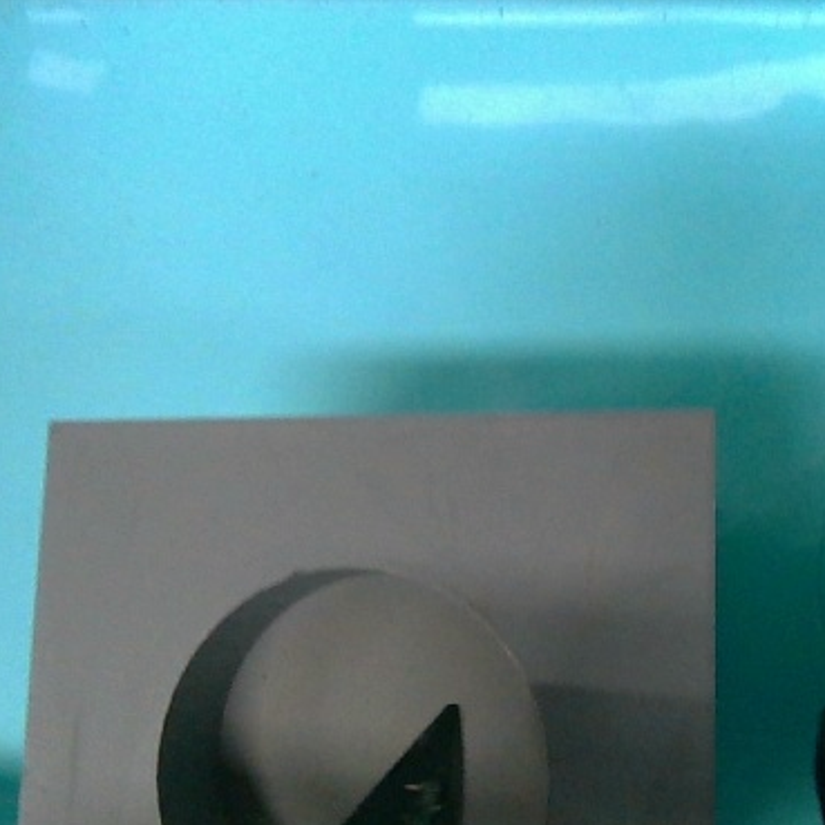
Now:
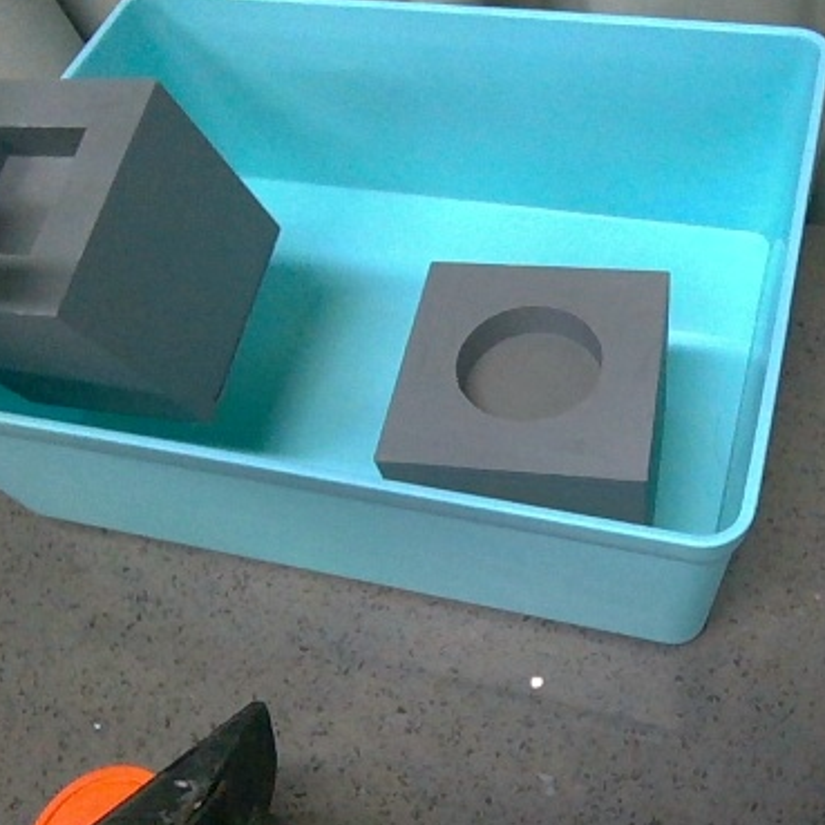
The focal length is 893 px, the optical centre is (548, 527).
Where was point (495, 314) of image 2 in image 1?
[238, 603]
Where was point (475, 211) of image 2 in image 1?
[244, 27]
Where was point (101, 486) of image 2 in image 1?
out of view
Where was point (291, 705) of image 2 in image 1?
out of view
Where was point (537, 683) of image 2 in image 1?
out of view
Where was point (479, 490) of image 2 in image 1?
out of view
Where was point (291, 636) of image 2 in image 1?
out of view
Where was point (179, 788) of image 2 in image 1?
on the gripper
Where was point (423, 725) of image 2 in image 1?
out of view
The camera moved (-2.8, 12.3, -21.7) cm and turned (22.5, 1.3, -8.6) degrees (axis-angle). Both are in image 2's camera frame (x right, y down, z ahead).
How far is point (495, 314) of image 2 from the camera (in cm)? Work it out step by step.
Match in image 1: (238, 603)
Lens distortion: small
With the camera's turn undone = (238, 603) rotated by (-22.5, -1.3, 8.6) degrees = (142, 932)
Parallax in y = 932 - 314 = 618 px
Pixels from centre = 932 - 527 = 405 px
Depth = (focal length * move down - pixels from centre * move ahead) / parallax = (893 * 12.3 - 405 * (-21.7)) / 618 = (10983.9 - (-8788.5)) / 618 = 19772.4 / 618 = 32.0 cm
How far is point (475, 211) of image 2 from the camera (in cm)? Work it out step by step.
Match in image 1: (244, 27)
Lens distortion: small
With the camera's turn undone = (244, 27) rotated by (-22.5, -1.3, 8.6) degrees = (306, 384)
Parallax in y = 384 - 211 = 173 px
Pixels from centre = 384 - 527 = -143 px
Depth = (focal length * move down - pixels from centre * move ahead) / parallax = (893 * 12.3 - (-143) * (-21.7)) / 173 = (10983.9 - 3103.1) / 173 = 7880.8 / 173 = 45.6 cm
